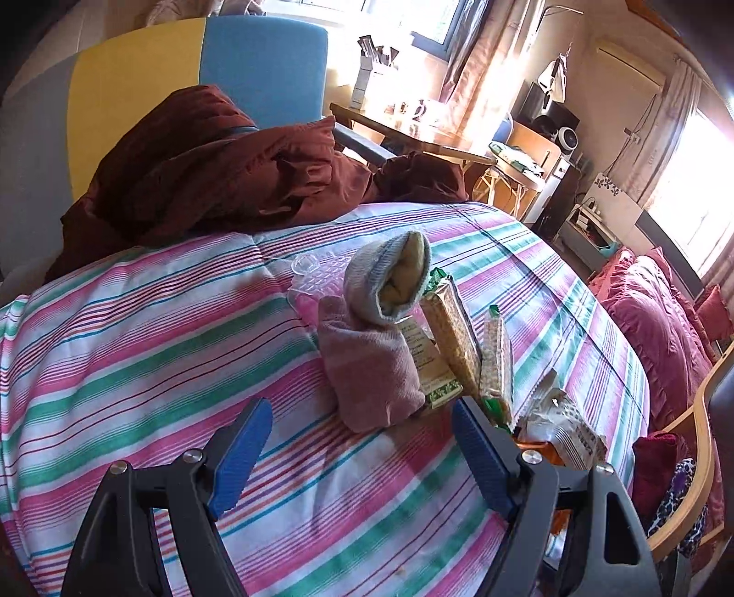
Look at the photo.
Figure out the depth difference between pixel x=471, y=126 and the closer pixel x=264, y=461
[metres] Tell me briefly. Around 1.005 m deeper.
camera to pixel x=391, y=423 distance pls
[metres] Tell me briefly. About 0.170 m.
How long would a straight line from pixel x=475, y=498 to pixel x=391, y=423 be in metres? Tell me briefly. Approximately 0.088 m.
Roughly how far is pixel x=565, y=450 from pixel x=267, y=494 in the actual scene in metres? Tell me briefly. My estimate is 0.197 m.
